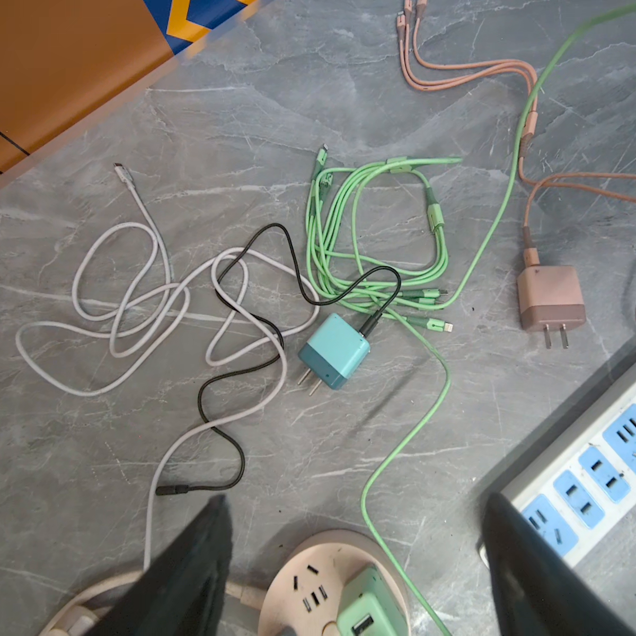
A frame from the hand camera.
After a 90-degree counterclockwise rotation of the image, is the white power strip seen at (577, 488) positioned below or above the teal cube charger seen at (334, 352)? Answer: above
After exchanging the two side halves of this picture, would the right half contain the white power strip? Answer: no
